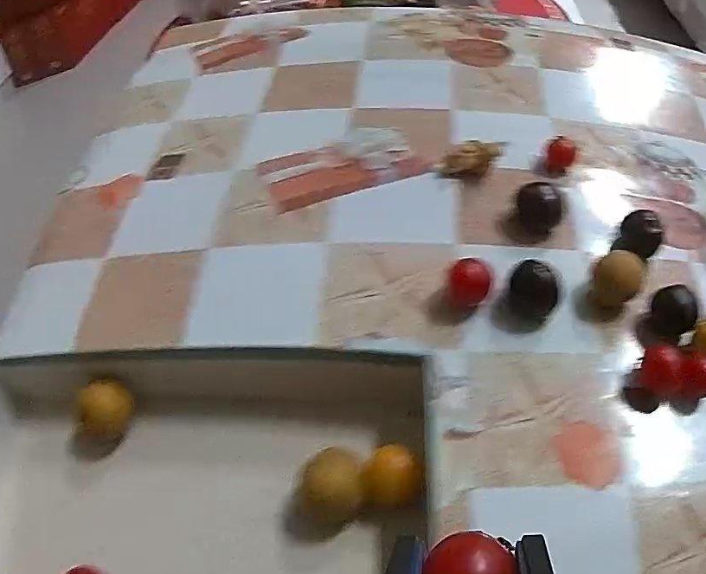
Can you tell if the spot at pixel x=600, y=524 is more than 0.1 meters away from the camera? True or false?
true
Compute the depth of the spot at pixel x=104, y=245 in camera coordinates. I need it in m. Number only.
0.295
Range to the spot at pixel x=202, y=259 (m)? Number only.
0.279
